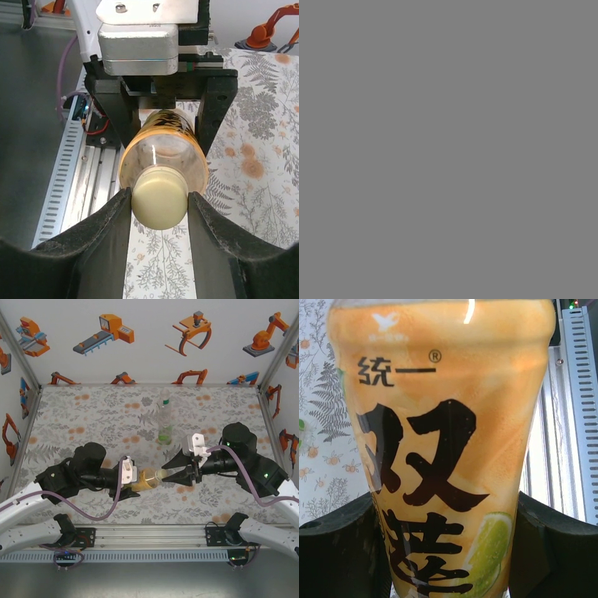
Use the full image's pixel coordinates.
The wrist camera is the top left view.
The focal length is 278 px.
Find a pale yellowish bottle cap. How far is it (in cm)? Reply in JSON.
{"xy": [159, 198], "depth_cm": 14.3}
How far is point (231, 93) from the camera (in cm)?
19.7
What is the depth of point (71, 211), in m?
0.49
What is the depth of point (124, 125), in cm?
23.5
